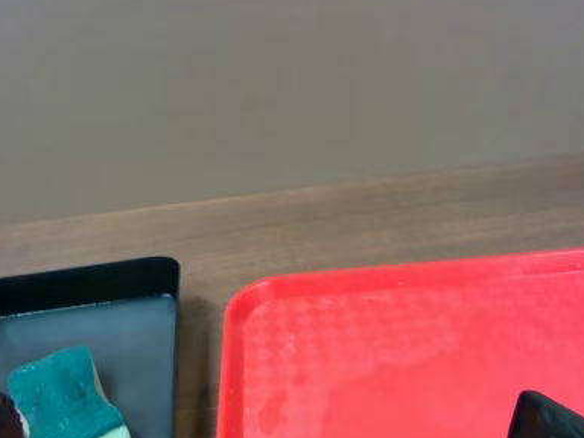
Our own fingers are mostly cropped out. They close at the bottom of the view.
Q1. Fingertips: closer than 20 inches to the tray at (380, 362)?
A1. Yes.

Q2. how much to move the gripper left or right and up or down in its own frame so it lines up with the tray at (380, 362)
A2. To center the tray at (380, 362) on the tool axis, the gripper moves 3.2 inches to the right and 6.0 inches down.

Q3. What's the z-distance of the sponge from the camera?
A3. I'd say 10.7 inches.

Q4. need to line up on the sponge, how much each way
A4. That's 4.1 inches to the left and 5.6 inches down.

